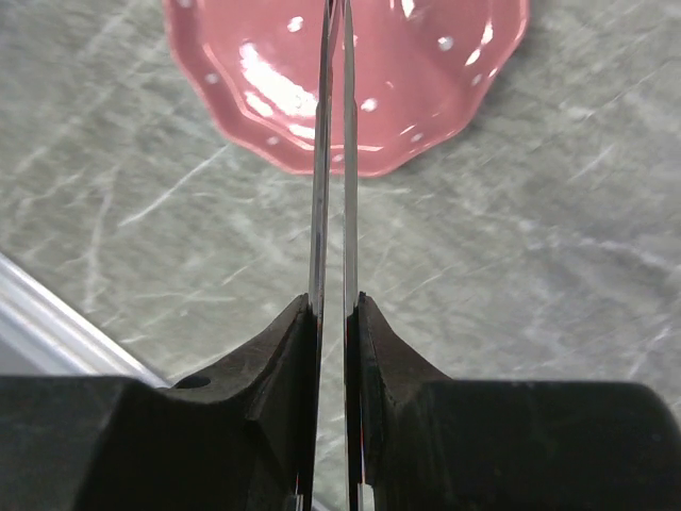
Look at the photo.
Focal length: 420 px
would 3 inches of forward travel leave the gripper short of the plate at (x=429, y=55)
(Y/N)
Y
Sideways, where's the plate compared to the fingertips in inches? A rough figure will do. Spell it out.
Right two inches
